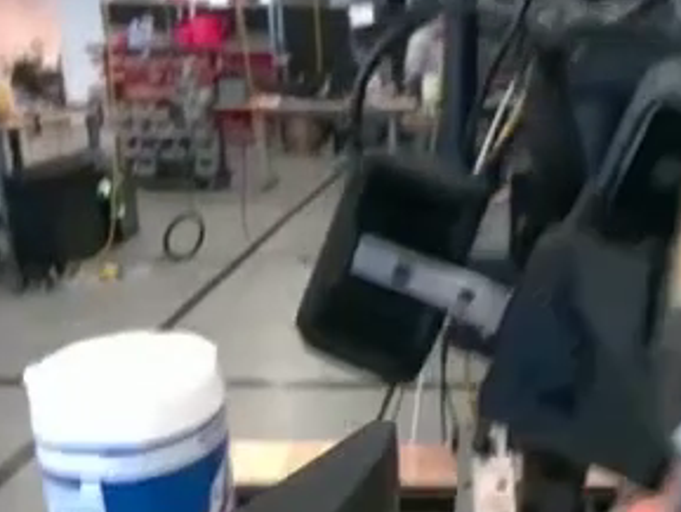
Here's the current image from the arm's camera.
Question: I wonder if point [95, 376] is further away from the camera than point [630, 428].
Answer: Yes

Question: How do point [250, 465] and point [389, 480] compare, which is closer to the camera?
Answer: Point [389, 480]

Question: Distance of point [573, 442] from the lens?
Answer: 18.3 centimetres

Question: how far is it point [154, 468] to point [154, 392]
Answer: 4.8 centimetres

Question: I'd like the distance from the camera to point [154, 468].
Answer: 49.2 centimetres

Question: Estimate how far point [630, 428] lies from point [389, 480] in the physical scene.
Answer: 9.6 centimetres

